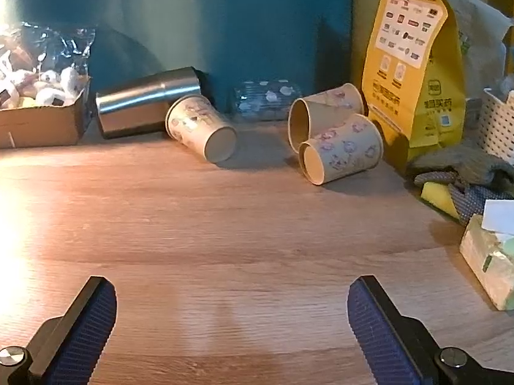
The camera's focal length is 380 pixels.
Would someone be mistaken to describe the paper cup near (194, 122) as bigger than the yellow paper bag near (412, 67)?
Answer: Yes.
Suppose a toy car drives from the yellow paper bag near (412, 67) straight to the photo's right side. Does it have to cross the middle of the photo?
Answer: No.
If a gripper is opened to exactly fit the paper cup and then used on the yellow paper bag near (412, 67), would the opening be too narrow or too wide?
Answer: Too narrow.
